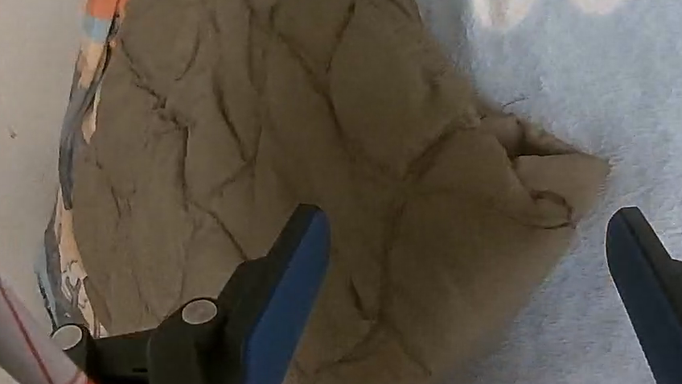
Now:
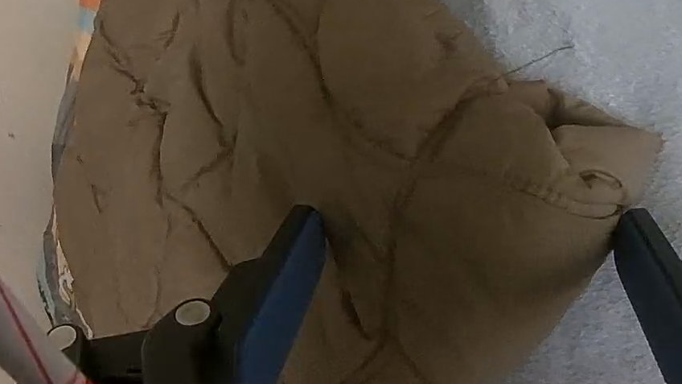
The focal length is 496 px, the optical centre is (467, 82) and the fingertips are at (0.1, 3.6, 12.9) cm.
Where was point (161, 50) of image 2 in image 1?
[182, 71]
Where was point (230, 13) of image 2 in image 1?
[248, 45]
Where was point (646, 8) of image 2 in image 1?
[601, 54]
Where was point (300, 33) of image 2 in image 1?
[314, 73]
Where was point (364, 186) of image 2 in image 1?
[366, 199]
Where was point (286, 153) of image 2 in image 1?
[302, 171]
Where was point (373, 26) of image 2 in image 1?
[373, 70]
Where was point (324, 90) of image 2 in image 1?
[335, 122]
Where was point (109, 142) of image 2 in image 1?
[132, 151]
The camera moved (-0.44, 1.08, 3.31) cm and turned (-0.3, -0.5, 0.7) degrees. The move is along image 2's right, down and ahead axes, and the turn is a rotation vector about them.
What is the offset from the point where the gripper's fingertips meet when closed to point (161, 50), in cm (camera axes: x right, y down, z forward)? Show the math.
Same point in image 1: (182, 71)
Lens distortion: too large to triangulate
Depth by eye ≈ 21.1 cm
Right of the camera ≈ -15.2 cm
Down from the camera ≈ -1.6 cm
From the fingertips = (right, down, depth) - fingertips = (-15.2, -1.6, 21.1) - (0.1, 3.6, 12.9) = (-15.3, -5.2, 8.2) cm
Between the fingers? no
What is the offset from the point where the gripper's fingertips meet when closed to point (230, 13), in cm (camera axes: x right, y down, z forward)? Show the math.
Same point in image 1: (248, 45)
Lens distortion: too large to triangulate
Depth by eye ≈ 18.0 cm
Right of the camera ≈ -9.5 cm
Down from the camera ≈ -2.8 cm
From the fingertips = (right, down, depth) - fingertips = (-9.5, -2.8, 18.0) - (0.1, 3.6, 12.9) = (-9.6, -6.4, 5.1) cm
Between the fingers? no
